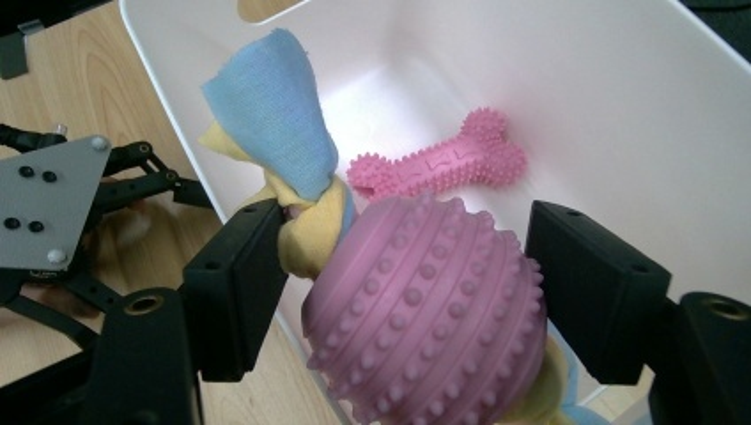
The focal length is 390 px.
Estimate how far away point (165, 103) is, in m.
0.136
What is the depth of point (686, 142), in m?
0.166
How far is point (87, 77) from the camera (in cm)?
32.1
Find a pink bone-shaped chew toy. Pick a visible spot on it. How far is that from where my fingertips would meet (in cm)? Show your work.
Where the fingertips would meet: at (405, 234), depth ≈ 11.2 cm
Pink bone-shaped chew toy: at (473, 158), depth ≈ 25.3 cm
Forward = object depth - fingertip depth = 25.3 - 11.2 = 14.1 cm
Right of the fingertips ≈ 5.6 cm
Down from the fingertips ≈ -4.2 cm
Total distance = sqrt(forward^2 + right^2 + down^2) = sqrt(14.1^2 + 5.6^2 + (-4.2)^2) = 15.7 cm
